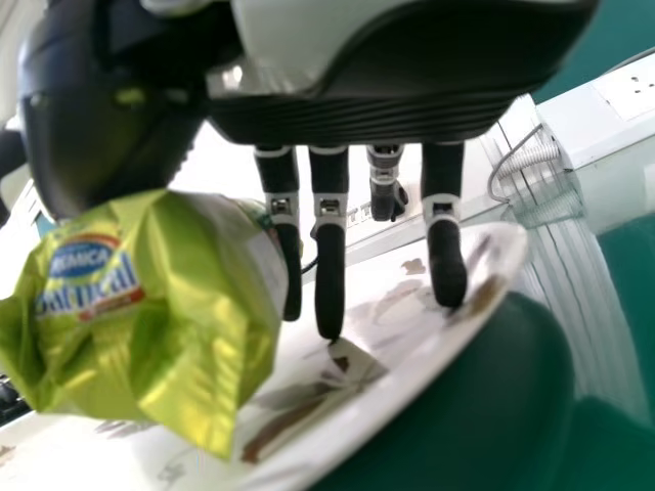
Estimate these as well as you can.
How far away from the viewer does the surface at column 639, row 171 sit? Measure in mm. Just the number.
285
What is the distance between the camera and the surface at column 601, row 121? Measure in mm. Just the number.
395
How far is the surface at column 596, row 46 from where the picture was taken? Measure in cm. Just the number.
43.2
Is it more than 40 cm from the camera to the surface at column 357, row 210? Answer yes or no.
Yes.
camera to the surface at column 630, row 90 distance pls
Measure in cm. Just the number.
38.2
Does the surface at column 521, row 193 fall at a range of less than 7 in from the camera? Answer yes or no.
No.
